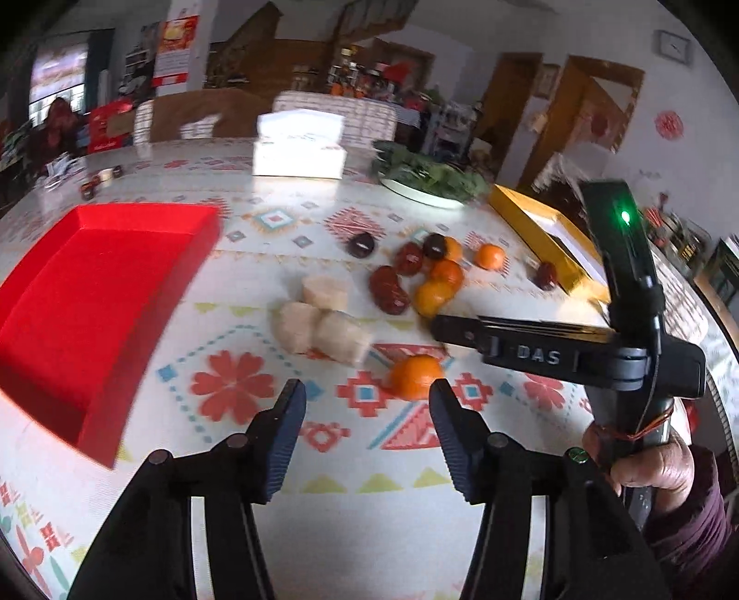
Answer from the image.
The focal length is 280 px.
Can you estimate how wide the tangerine at column 411, row 375 actually is?
1. 5 centimetres
2. 3 centimetres
2

Estimate, in the real 3D scene, the distance from the tissue box at column 275, row 157 to the yellow box at column 511, row 205.
1. 11 centimetres
2. 42 centimetres
3. 18 centimetres
4. 27 centimetres
2

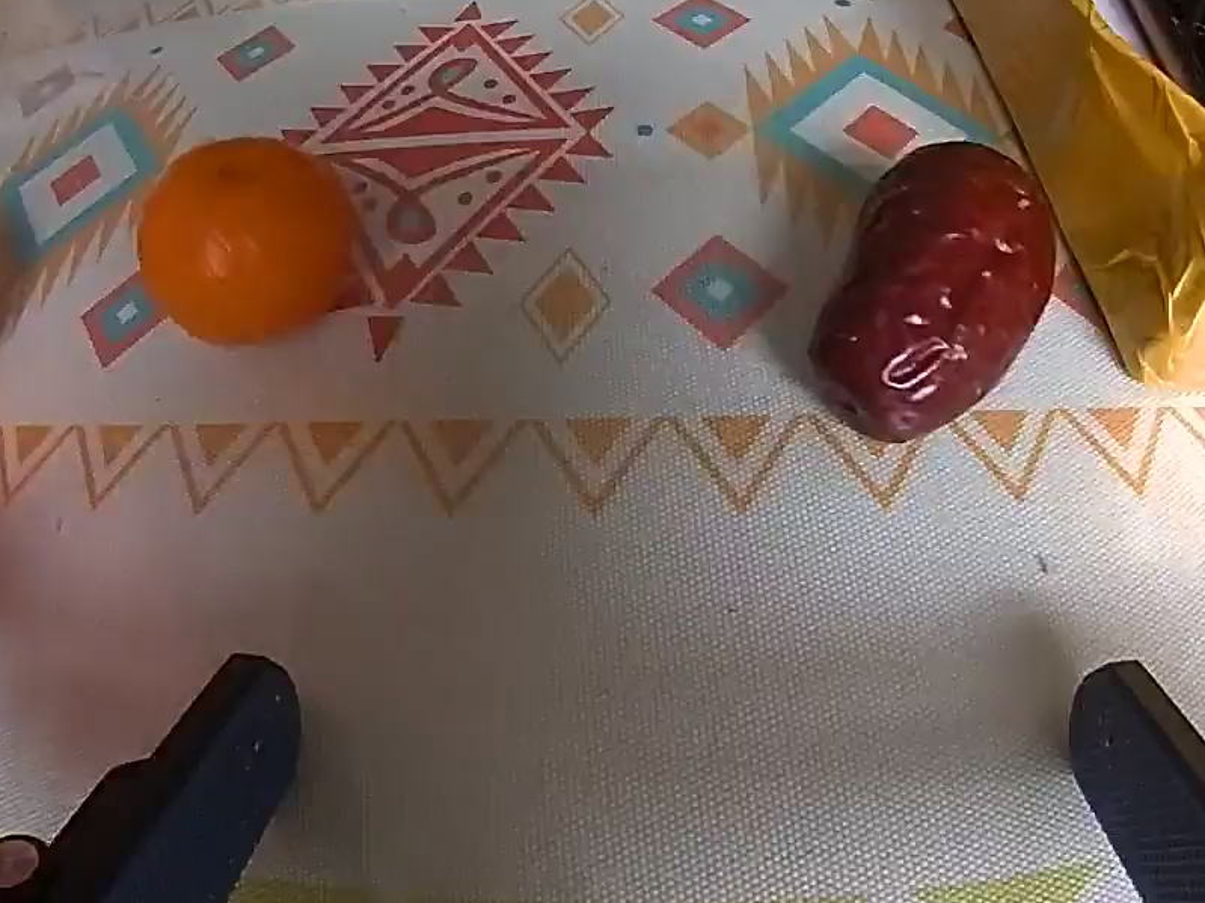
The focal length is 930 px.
Can you estimate how wide the red date at column 937, row 302 actually is?
1. 11 centimetres
2. 6 centimetres
3. 3 centimetres
4. 1 centimetre
3

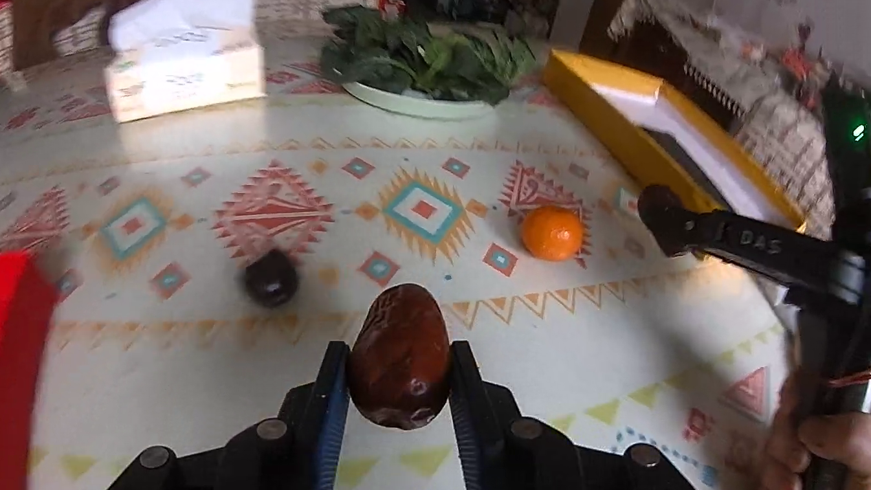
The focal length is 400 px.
Can you estimate how wide the brown fruit at column 399, row 357 actually is? No need to be exact.
3 centimetres

